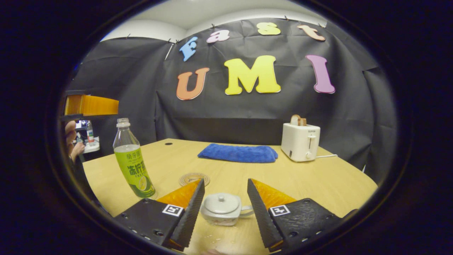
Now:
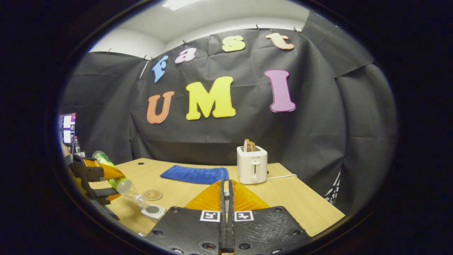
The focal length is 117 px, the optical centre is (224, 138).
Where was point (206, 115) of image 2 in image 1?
[248, 90]
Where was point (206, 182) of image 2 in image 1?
[257, 160]
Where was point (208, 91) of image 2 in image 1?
[250, 67]
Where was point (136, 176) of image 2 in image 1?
[166, 157]
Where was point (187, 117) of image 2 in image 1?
[226, 92]
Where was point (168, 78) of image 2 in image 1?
[200, 56]
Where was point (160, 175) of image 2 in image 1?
[198, 155]
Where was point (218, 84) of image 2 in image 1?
[261, 61]
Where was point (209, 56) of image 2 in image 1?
[245, 37]
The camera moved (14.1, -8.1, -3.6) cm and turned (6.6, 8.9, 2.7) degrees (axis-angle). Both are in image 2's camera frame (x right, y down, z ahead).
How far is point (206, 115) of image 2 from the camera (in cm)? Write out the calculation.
Match in image 1: (248, 90)
Lens distortion: too large to triangulate
Estimated depth ≈ 70.2 cm
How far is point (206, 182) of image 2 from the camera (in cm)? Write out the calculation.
Match in image 1: (257, 160)
Lens distortion: too large to triangulate
Estimated depth ≈ 47.8 cm
